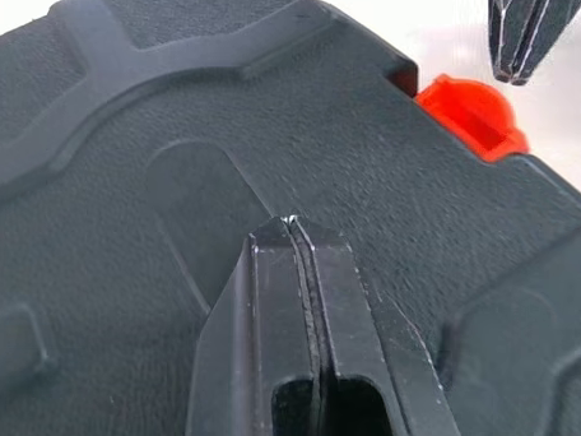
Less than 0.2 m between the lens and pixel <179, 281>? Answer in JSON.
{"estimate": true}
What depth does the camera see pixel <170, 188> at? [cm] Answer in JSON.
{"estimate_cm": 10.9}
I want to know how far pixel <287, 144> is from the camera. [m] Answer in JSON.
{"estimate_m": 0.115}
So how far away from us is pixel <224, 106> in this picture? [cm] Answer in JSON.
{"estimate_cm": 12.1}
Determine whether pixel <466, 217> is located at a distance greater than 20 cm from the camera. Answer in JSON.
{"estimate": false}
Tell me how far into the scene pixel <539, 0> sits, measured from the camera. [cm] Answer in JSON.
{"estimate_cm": 14.2}
